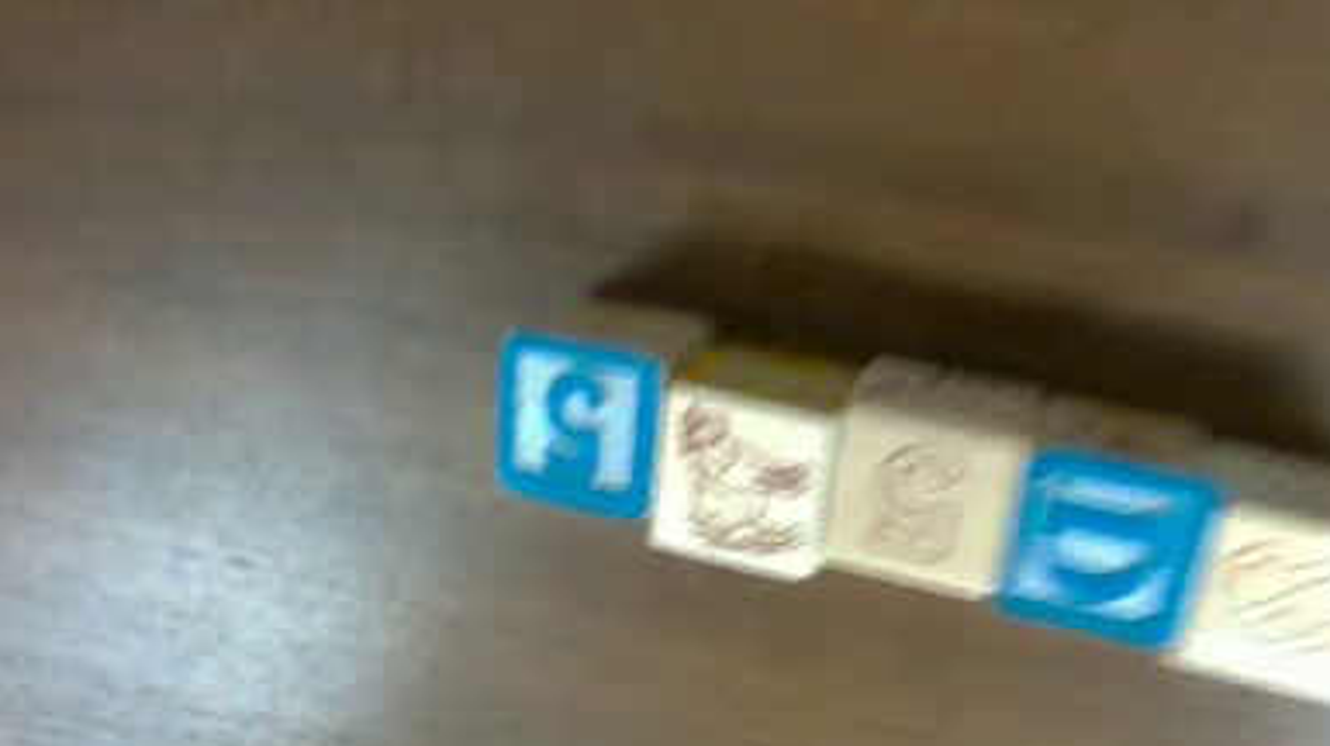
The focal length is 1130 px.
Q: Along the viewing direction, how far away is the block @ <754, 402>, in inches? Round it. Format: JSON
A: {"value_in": 7}
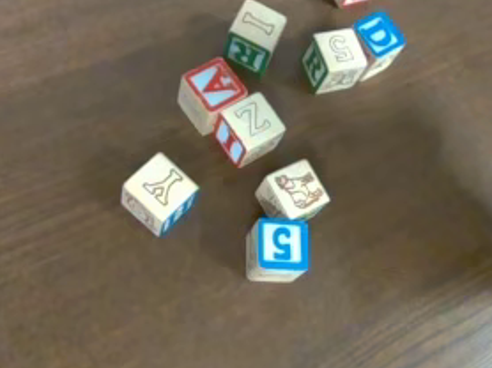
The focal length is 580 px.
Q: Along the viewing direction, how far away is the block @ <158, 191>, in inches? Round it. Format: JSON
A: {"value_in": 13}
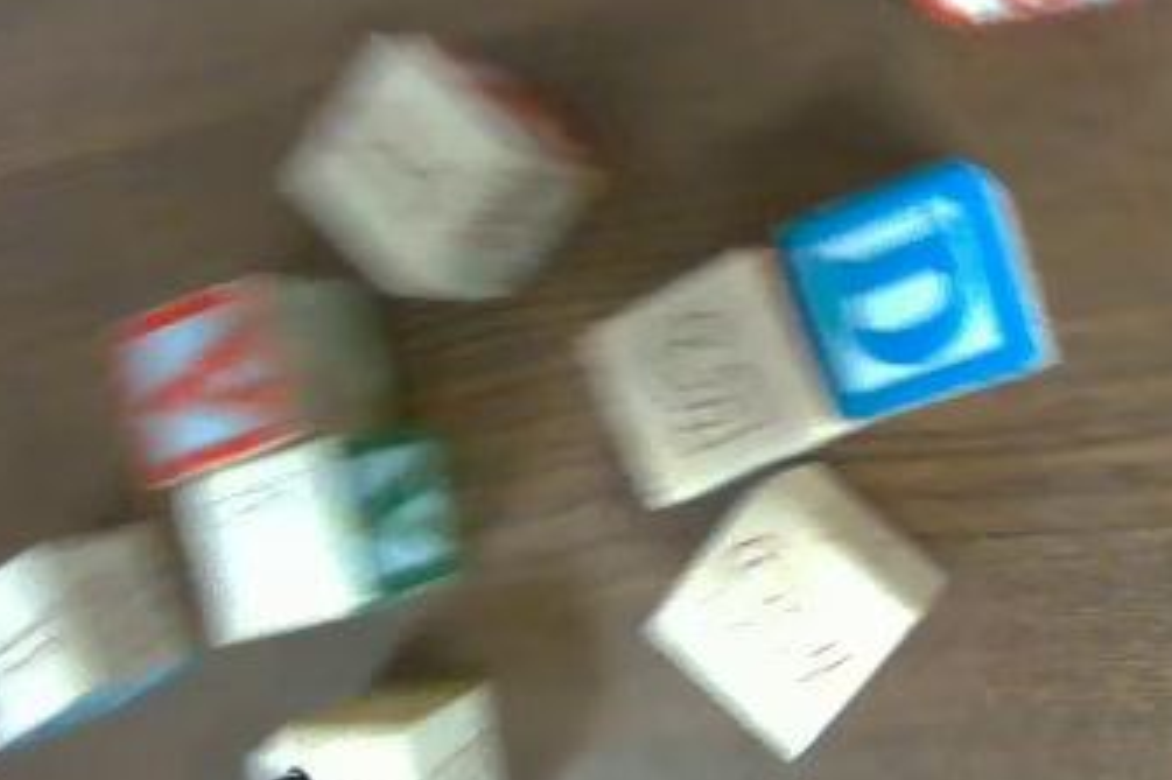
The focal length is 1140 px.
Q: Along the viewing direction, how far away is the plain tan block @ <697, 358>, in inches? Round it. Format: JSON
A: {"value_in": 7}
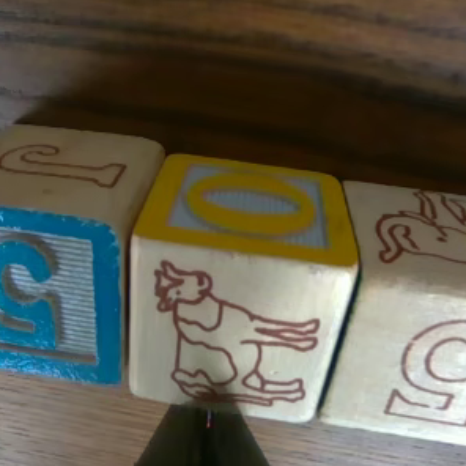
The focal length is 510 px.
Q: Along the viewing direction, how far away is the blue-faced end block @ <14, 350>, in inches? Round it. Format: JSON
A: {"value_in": 3}
